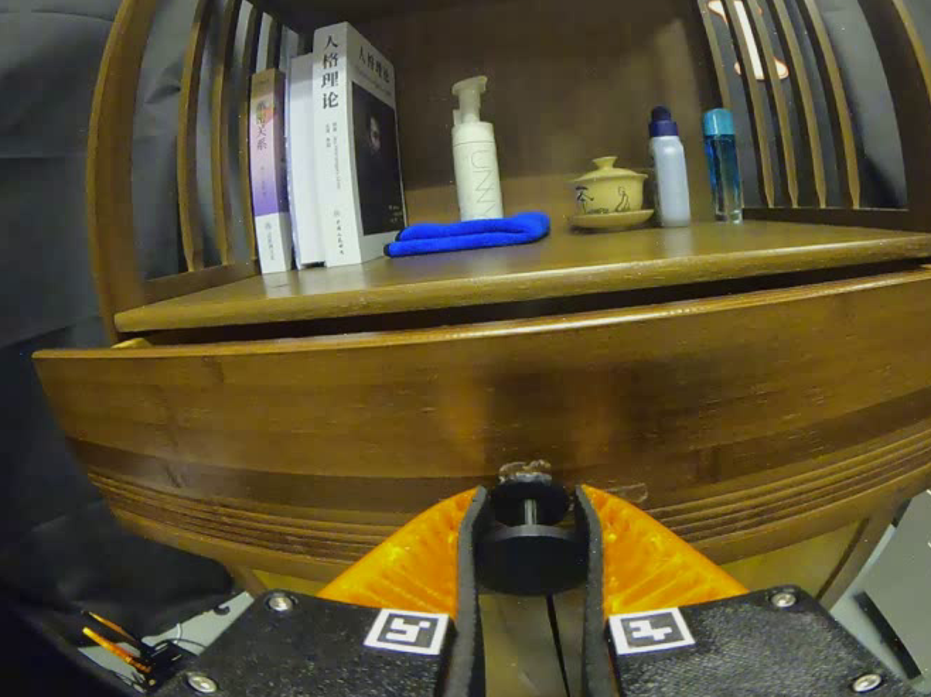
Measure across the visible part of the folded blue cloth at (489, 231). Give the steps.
Physical size ≈ 14.5 cm
Opposite edges: (391, 242), (549, 225)
Size in pixels = sqrt((549 - 391)^2 + (242 - 225)^2) = 159 px
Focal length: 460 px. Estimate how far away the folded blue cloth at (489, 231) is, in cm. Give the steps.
Depth = focal length * physical size / size in pixels = 460 * 14.5 / 159 = 41.9 cm
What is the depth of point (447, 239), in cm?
39.5
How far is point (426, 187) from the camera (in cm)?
53.7
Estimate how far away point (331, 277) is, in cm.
28.6
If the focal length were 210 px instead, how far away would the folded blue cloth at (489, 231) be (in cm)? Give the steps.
Depth = focal length * physical size / size in pixels = 210 * 14.5 / 159 = 19.2 cm
